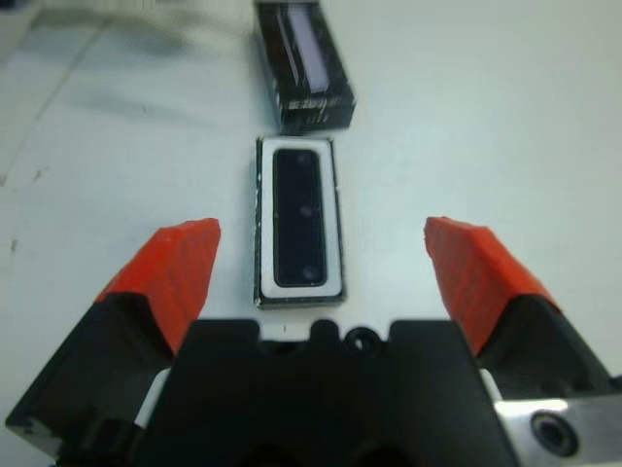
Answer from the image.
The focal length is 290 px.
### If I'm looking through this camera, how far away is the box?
approx. 6.2 in

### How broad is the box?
approx. 1.8 in

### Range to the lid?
approx. 7.8 in

